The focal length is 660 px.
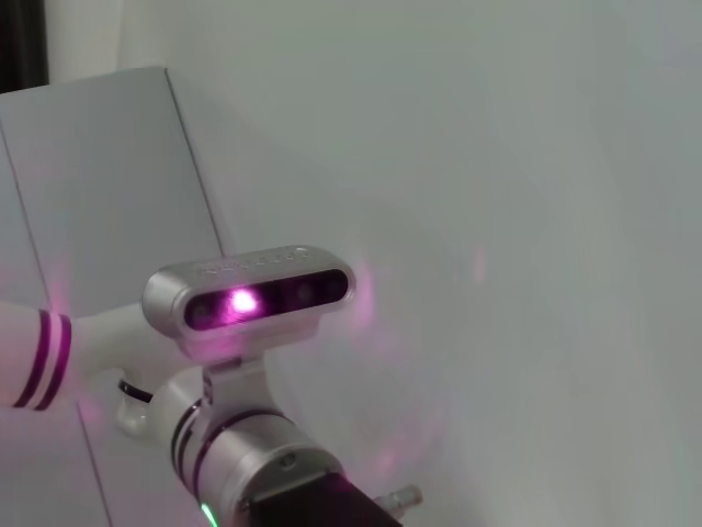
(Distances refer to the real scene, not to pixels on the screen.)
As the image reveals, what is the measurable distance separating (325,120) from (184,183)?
1.375 ft

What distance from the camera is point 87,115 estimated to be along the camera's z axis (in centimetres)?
104.7

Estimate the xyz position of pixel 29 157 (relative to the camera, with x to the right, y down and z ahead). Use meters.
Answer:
(-0.499, -0.163, 1.016)

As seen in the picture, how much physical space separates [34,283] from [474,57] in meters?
0.76

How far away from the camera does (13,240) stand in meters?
0.99

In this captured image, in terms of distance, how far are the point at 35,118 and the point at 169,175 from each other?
0.21m

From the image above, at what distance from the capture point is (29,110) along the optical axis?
1028mm

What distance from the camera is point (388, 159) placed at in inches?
24.79

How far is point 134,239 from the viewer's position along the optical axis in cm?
102.0

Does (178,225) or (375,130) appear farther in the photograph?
(178,225)

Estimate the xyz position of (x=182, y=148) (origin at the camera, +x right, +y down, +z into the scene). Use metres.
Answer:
(-0.282, -0.187, 1.069)

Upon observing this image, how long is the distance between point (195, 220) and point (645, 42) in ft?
2.58

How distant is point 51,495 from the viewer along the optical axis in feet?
2.99

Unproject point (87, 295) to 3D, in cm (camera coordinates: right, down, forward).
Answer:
(-40.0, 4.5, 98.7)

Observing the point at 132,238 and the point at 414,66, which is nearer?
the point at 414,66

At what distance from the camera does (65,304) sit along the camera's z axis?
981mm

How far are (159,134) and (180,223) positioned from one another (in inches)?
5.95

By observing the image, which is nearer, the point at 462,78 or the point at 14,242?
the point at 462,78

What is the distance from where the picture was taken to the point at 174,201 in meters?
1.05

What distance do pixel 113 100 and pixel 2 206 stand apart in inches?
9.22

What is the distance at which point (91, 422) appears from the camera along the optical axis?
0.93 metres
